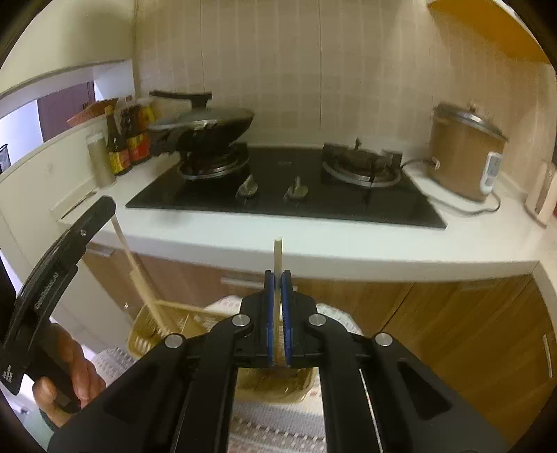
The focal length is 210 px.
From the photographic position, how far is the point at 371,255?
29.2 cm

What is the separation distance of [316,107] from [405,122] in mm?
353

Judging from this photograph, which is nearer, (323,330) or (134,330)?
(323,330)

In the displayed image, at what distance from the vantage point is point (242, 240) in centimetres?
32.8

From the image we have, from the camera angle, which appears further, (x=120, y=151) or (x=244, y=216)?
(x=120, y=151)

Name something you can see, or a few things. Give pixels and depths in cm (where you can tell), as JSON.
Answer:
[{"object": "basket", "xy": [181, 308], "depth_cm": 19.9}, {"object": "rice cooker", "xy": [463, 150]}, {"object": "white counter", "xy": [313, 244], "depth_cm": 31.7}, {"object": "black hob", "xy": [285, 181]}, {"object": "lidded wok", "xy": [209, 122], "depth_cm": 39.4}, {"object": "white patterned cloth", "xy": [115, 362]}]

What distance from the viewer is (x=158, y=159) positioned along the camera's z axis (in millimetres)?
719

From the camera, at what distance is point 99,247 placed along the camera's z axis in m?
0.43

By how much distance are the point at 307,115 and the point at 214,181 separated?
0.45 m

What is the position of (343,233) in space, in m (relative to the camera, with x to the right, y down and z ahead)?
(0.105, 0.011, 0.334)

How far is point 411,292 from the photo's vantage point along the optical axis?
0.35 metres

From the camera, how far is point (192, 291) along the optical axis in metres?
0.47

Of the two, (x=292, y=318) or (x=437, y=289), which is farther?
(x=437, y=289)

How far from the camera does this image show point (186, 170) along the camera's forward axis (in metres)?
0.55

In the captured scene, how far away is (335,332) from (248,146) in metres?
0.74

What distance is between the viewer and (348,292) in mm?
365

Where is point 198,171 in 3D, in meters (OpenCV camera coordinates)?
(-0.209, -0.147, 0.526)

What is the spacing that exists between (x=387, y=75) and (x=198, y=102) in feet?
2.13
